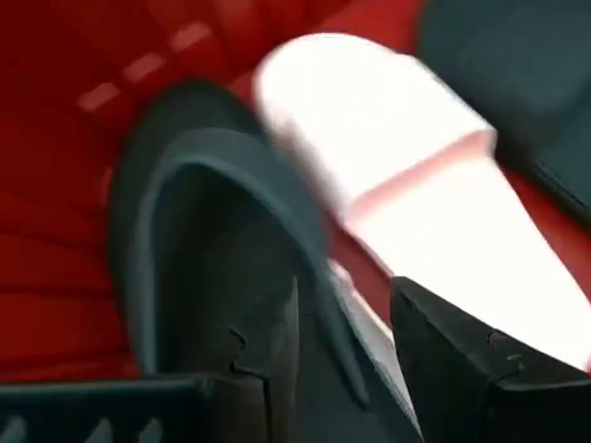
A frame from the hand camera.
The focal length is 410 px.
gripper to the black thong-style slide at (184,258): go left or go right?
Looks like left.
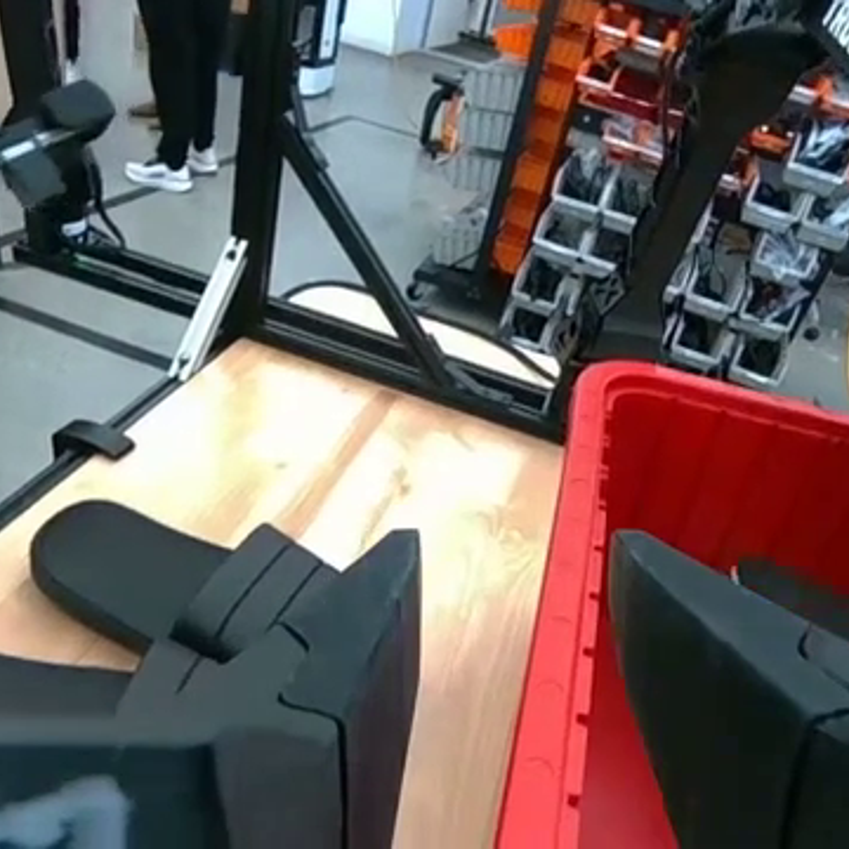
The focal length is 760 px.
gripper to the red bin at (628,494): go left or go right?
Looks like right.
